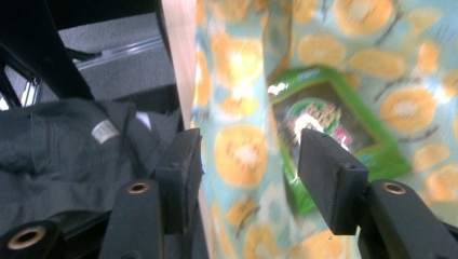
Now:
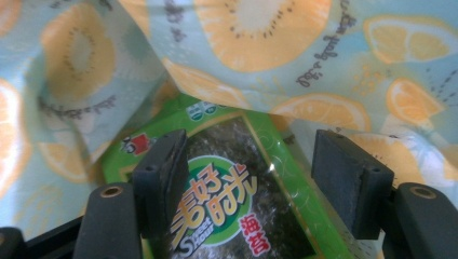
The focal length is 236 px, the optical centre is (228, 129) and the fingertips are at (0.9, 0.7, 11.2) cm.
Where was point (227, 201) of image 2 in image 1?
[324, 120]
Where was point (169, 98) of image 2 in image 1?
[285, 70]
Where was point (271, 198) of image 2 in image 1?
[351, 118]
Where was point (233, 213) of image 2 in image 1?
[329, 125]
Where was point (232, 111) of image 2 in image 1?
[324, 77]
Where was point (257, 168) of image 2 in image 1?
[341, 104]
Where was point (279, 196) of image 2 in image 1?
[355, 118]
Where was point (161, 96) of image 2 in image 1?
[279, 67]
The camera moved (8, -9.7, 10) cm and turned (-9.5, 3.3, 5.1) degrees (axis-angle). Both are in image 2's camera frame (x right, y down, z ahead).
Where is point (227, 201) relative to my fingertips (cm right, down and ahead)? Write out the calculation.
Match in image 1: (324, 120)
Lens distortion: small
With the camera's turn undone = (324, 120) rotated by (9.5, -3.3, -5.1) degrees = (308, 73)
Disparity in y = 73 - 201 = -128 px
Pixels from centre = 73 - 129 = -56 px
Depth = (focal length × move down - pixels from centre × move ahead) / disparity = (236 × (-9.7) - (-56) × 10) / (-128) = (-2289.2 - (-560)) / (-128) = -1729.2 / (-128) = 13.5 cm
Right of the camera = (x - centre x) × depth / focal length = (227 - 228) × 13.5 / 236 = -0.1 cm
Down from the camera = (y - centre y) × depth / focal length = (201 - 129) × 13.5 / 236 = 4.1 cm
From the fingertips = (right, down, depth) - fingertips = (-0.1, 4.1, 13.5) - (0.9, 0.7, 11.2) = (-1.0, 3.4, 2.3) cm
Would the fingertips close on that exact spot? no
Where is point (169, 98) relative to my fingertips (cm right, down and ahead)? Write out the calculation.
Match in image 1: (285, 70)
Lens distortion: small
With the camera's turn undone = (285, 70) rotated by (9.5, -3.3, -5.1) degrees = (266, 23)
Disparity in x = 266 - 169 = 97 px
Pixels from centre = 266 - 228 = 38 px
Depth = (focal length × move right - pixels from centre × move ahead) / disparity = (236 × 8 - 38 × 10) / 97 = (1888 - 380) / 97 = 1508 / 97 = 15.5 cm
Right of the camera = (x - centre x) × depth / focal length = (169 - 228) × 15.5 / 236 = -3.9 cm
Down from the camera = (y - centre y) × depth / focal length = (98 - 129) × 15.5 / 236 = -2.0 cm
From the fingertips = (right, down, depth) - fingertips = (-3.9, -2.0, 15.5) - (0.9, 0.7, 11.2) = (-4.8, -2.7, 4.3) cm
Would the fingertips close on that exact spot? no
